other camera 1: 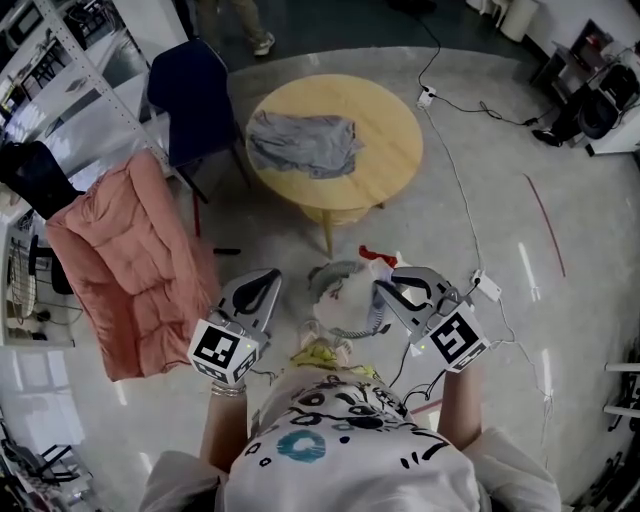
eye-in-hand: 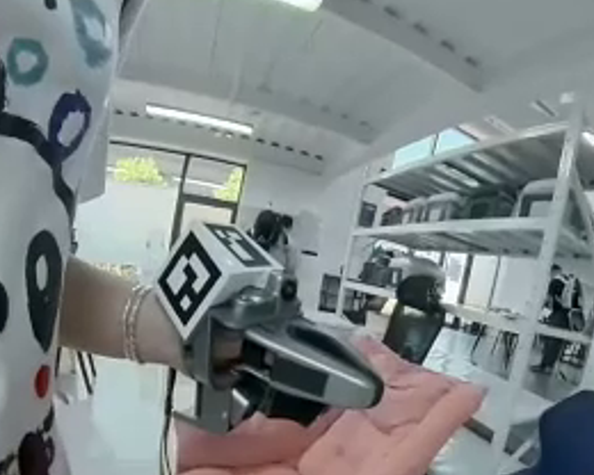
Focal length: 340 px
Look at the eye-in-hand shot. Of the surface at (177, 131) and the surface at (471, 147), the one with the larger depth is the surface at (177, 131).
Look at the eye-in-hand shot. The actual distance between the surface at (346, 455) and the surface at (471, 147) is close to 1.62 metres.
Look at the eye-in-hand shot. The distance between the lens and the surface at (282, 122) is 5.27 metres.
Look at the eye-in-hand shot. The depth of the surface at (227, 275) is 0.27 metres.
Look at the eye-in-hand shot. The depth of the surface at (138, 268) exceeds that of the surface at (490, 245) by 3.73 metres.
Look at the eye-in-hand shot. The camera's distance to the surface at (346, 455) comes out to 0.93 metres.
